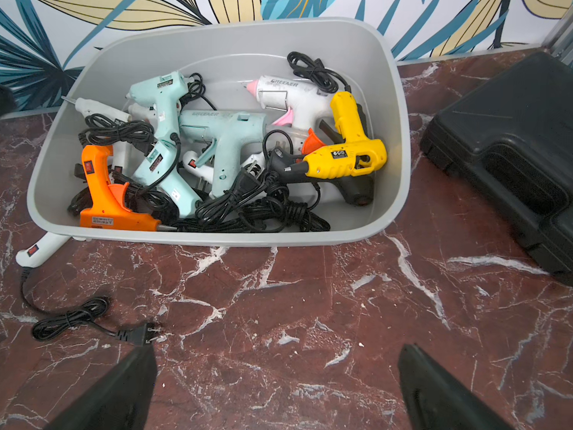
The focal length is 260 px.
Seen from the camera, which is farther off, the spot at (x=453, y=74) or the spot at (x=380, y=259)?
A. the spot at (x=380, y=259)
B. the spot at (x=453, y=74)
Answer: B
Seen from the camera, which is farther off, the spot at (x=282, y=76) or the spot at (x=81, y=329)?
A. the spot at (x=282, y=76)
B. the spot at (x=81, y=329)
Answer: A
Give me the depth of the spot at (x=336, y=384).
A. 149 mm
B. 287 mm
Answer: B
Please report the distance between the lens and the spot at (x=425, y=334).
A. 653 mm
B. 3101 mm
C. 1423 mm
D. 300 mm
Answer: D
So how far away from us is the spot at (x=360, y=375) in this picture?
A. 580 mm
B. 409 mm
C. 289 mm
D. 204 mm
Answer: C
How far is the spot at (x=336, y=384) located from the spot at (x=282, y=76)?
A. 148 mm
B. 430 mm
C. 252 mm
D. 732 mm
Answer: B
